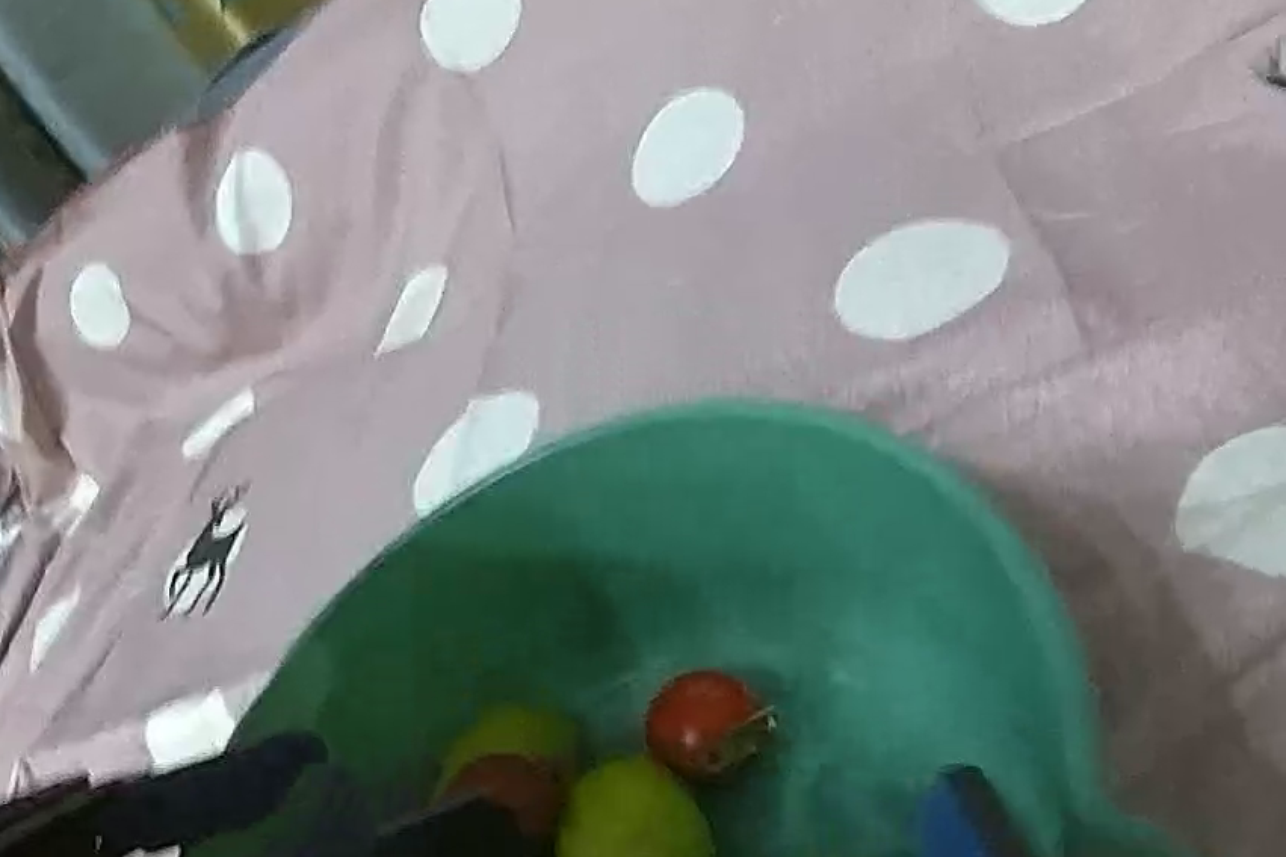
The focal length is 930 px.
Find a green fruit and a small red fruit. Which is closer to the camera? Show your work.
Green fruit: pixel (636, 853), depth ≈ 19.2 cm
Small red fruit: pixel (704, 724), depth ≈ 21.8 cm
Depths: 19.2 < 21.8
Closer to the camera: green fruit
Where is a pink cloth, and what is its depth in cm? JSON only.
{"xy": [847, 76], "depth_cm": 40.1}
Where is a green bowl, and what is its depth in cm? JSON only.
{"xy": [788, 546], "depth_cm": 20.9}
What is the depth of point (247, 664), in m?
0.389
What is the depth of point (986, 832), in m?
0.099
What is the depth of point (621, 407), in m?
0.363
